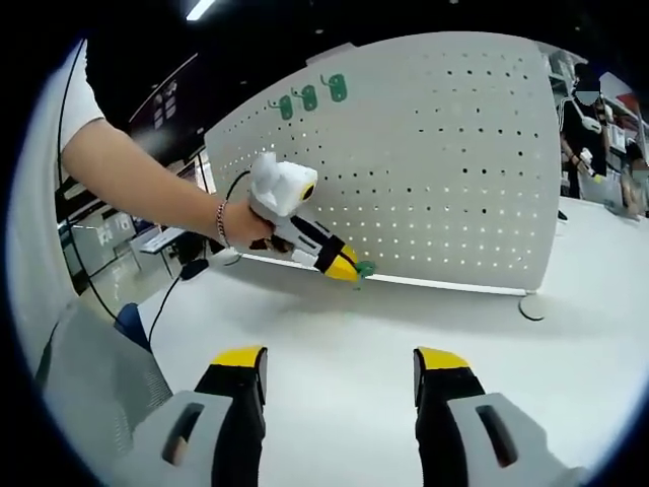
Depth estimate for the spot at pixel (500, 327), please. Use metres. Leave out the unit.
0.204
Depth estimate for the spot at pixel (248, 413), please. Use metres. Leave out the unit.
0.056
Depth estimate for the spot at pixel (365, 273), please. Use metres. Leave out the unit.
0.291
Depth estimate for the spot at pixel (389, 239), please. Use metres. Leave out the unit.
0.322
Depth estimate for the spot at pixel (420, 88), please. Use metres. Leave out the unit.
0.195
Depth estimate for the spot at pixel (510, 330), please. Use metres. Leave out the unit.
0.193
